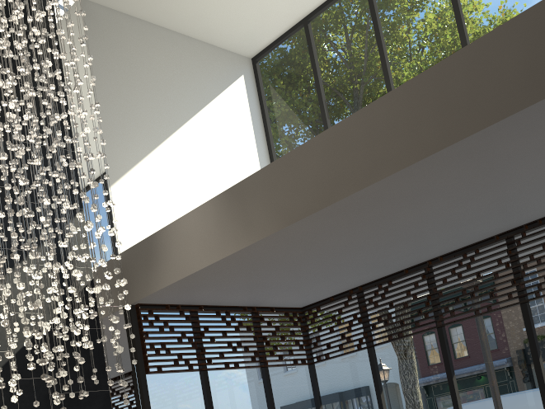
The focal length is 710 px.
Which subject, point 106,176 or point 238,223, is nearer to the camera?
point 106,176

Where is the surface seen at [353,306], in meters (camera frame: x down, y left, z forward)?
(1.08, -0.86, 7.55)

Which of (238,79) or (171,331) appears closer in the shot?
(171,331)

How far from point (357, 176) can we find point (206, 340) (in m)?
2.97

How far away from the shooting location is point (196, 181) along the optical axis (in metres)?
7.73

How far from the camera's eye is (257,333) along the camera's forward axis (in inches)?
292

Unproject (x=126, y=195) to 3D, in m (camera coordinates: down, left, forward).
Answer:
(-0.08, 1.40, 7.01)

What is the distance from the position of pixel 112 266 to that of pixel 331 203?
2.59 metres

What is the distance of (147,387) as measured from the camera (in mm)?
6237

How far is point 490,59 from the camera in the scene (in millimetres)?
4174

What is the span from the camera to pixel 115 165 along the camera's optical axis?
23.1 feet

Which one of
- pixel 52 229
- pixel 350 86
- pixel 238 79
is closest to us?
pixel 52 229

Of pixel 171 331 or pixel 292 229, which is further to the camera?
pixel 171 331

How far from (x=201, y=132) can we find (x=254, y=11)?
1.41 meters

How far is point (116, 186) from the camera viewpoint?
6.96 metres

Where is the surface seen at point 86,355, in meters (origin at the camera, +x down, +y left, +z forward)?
(1.29, 1.61, 6.01)

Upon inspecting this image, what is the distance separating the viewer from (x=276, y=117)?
8.75 m

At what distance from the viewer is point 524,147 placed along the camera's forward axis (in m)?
4.51

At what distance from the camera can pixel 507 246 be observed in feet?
20.9

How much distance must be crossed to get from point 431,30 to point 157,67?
281 cm

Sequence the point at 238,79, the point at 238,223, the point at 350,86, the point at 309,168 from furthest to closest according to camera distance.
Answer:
1. the point at 238,79
2. the point at 350,86
3. the point at 238,223
4. the point at 309,168

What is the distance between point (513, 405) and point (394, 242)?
1.82 m

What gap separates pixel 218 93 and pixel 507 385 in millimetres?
4538
